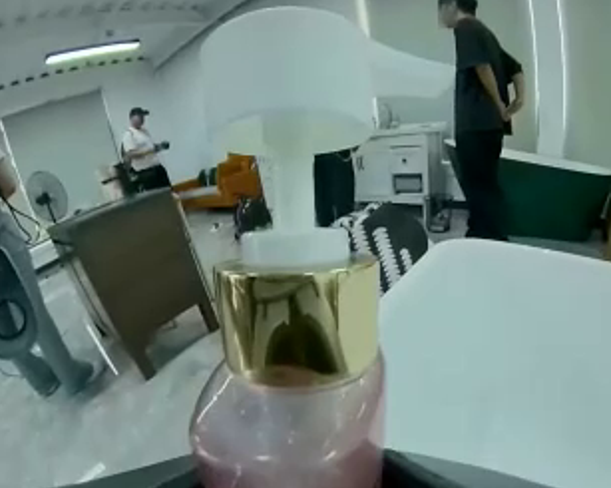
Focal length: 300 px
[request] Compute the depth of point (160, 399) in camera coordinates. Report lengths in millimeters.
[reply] 1031mm
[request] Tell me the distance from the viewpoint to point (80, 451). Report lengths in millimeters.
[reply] 806mm
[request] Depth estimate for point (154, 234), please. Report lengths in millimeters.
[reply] 1171mm
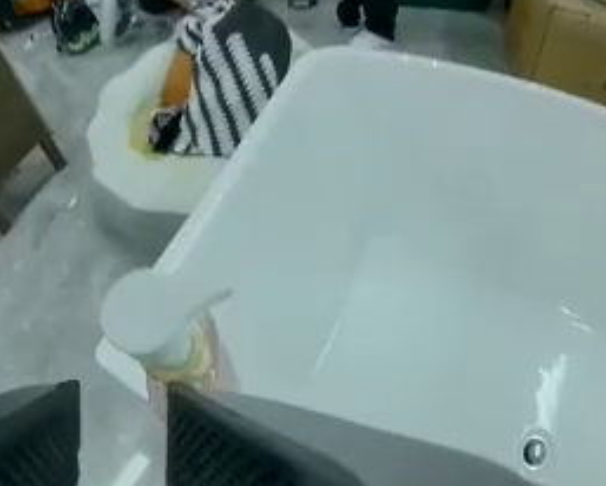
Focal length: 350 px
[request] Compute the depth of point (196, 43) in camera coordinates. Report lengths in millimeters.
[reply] 1031mm
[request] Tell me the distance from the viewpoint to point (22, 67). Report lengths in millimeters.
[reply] 1876mm
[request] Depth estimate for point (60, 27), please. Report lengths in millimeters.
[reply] 1701mm
